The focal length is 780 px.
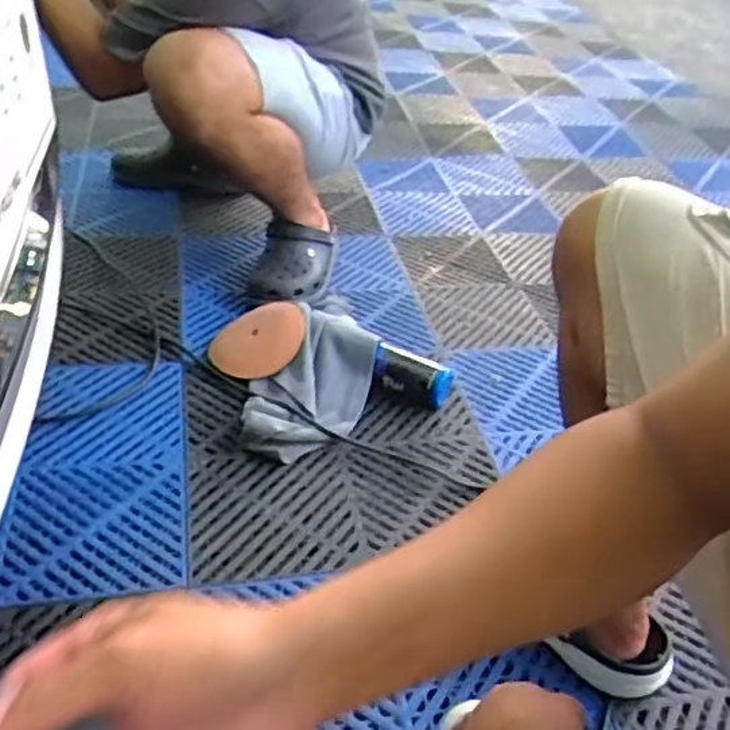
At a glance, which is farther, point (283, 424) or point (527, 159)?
point (527, 159)

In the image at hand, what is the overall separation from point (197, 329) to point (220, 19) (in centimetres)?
43.8

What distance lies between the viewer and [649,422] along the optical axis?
388 millimetres

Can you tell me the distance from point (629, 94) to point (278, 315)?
1665 mm

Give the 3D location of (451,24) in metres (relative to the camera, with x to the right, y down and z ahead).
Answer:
(0.281, -1.099, 2.517)

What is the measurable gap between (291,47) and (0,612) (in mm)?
821

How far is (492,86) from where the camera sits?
2.161 metres

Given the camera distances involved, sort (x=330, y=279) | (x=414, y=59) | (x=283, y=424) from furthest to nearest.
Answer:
(x=414, y=59) > (x=330, y=279) > (x=283, y=424)

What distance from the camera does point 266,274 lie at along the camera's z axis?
1.246 m

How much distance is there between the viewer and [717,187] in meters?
1.851

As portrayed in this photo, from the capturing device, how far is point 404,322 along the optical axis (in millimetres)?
1277

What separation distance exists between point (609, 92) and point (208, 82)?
64.81 inches

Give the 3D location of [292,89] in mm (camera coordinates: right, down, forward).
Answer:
(-104, -399, 1128)

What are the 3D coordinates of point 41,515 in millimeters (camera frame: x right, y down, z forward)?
(-368, 171, 886)

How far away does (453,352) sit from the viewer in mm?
1206

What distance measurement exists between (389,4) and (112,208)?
1560 millimetres

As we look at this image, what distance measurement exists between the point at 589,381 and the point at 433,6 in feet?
7.924

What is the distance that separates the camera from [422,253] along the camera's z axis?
57.40 inches

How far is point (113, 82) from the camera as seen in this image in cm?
112.2

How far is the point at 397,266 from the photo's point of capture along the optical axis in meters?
1.408

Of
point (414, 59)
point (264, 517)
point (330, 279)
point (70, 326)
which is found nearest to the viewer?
point (264, 517)

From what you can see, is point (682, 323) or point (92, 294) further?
point (92, 294)

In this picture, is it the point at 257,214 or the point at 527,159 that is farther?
the point at 527,159
